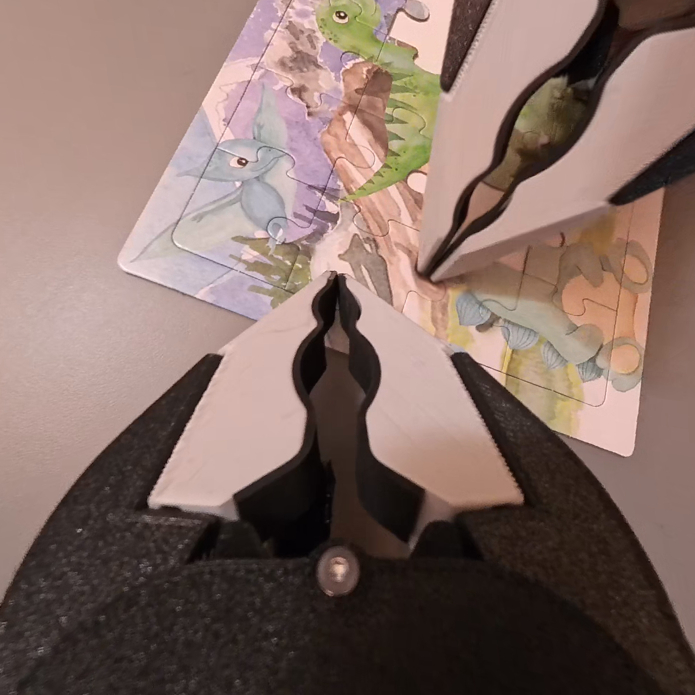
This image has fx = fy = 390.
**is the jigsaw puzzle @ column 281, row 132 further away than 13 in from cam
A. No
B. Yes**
A

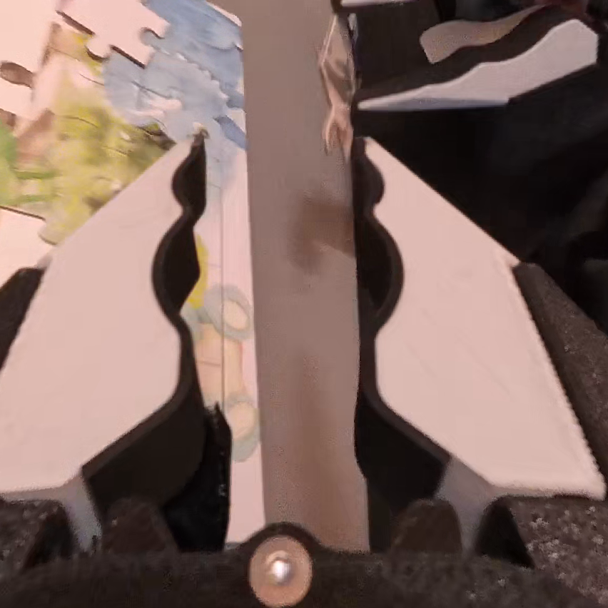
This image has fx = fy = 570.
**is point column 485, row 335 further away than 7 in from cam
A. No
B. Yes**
A

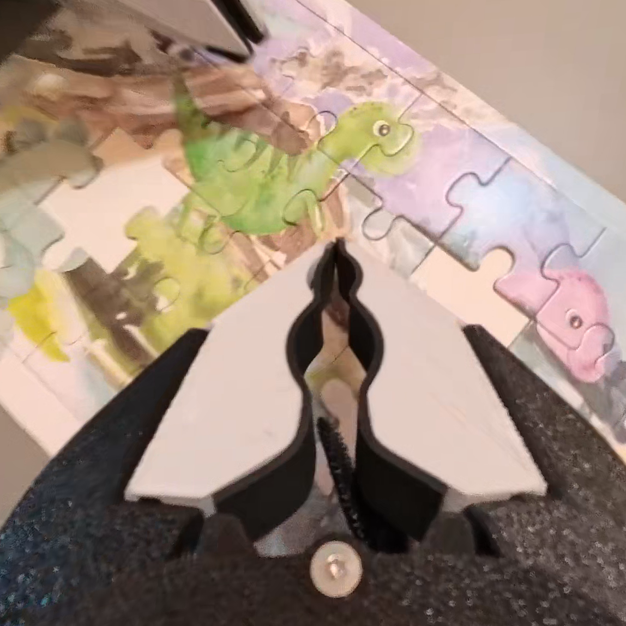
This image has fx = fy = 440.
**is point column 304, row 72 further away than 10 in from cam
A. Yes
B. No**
B

